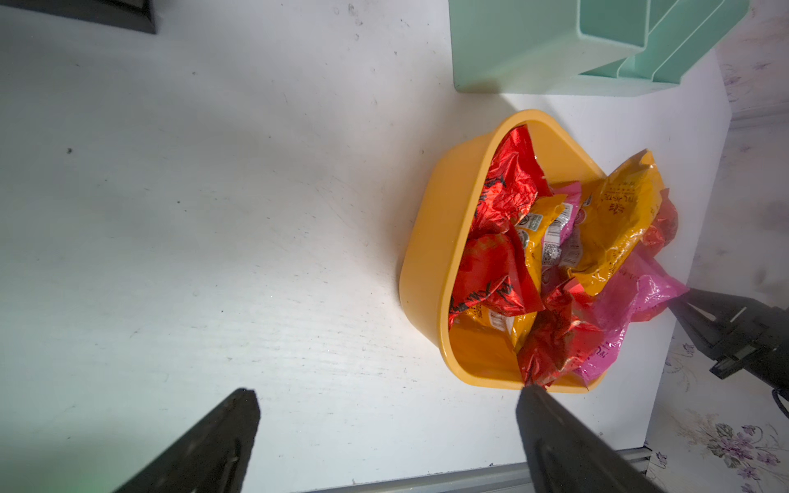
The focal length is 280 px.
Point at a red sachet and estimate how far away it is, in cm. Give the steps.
Pixel: (565, 337)
Endpoints: (521, 372), (592, 301)
Size in the image = √((592 - 521)² + (372 - 301)²) = 100 px
Physical size ≈ 7.0 cm
Depth = focal length × physical size / size in the image = 280 × 7.0 / 100 = 19.6 cm
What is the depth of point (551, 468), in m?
0.08
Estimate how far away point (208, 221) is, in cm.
14.3
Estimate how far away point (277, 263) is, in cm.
16.2
